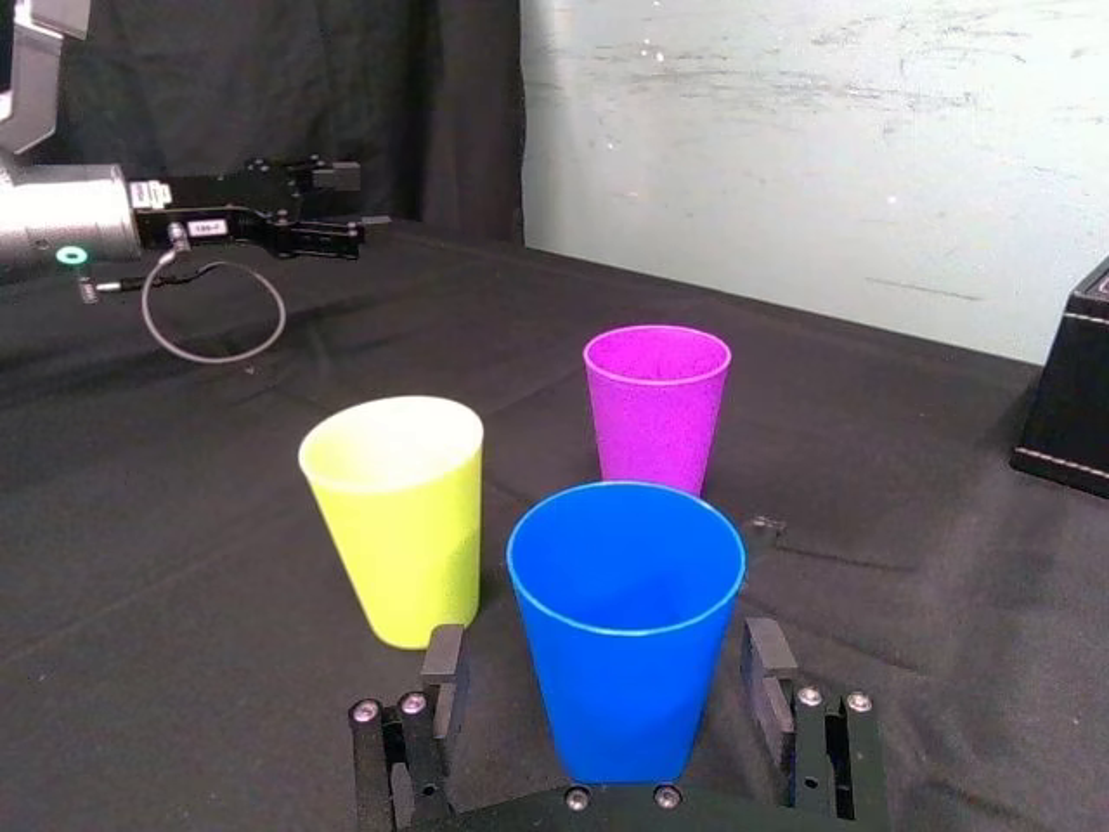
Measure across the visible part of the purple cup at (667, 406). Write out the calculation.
Real span ≈ 5.4 cm
Endpoints: (589, 393), (715, 415)
Span in the image = √((715 − 589)² + (415 − 393)²) = 128 px
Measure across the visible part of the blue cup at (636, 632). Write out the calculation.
Real span ≈ 5.1 cm
Endpoints: (527, 632), (725, 632)
Span in the image = 725 − 527 = 198 px
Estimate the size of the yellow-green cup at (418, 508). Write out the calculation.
Real span ≈ 9.3 cm
Endpoints: (372, 403), (469, 623)
Span in the image = √((469 − 372)² + (623 − 403)²) = 240 px
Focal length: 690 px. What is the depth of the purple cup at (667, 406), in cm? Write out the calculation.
Distance = focal length × real span ÷ span in the image = 690 × 5.4 ÷ 128 = 29.1 cm
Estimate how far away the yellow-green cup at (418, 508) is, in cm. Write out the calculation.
Distance = focal length × real span ÷ span in the image = 690 × 9.3 ÷ 240 = 26.7 cm
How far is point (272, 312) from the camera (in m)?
0.599
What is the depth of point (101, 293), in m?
0.440
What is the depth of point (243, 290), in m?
0.660
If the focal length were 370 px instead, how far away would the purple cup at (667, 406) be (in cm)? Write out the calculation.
Distance = focal length × real span ÷ span in the image = 370 × 5.4 ÷ 128 = 15.6 cm
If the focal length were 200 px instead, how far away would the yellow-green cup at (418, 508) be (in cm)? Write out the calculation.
Distance = focal length × real span ÷ span in the image = 200 × 9.3 ÷ 240 = 7.8 cm
